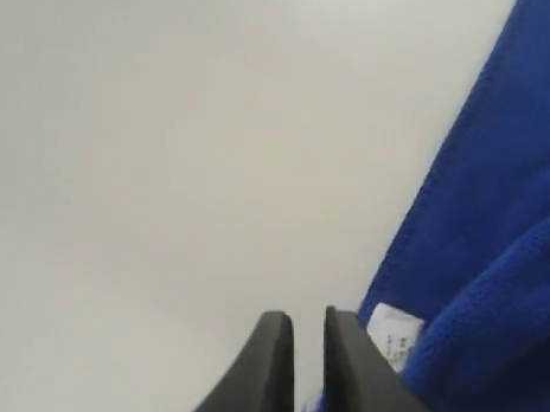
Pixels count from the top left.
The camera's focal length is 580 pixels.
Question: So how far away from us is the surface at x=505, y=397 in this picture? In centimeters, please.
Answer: 19.3cm.

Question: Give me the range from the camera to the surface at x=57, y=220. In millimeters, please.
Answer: 240mm.

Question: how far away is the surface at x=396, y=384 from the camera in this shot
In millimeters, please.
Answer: 87mm.

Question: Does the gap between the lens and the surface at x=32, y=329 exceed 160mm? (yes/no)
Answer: Yes.

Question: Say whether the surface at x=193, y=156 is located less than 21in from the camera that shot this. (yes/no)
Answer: Yes.

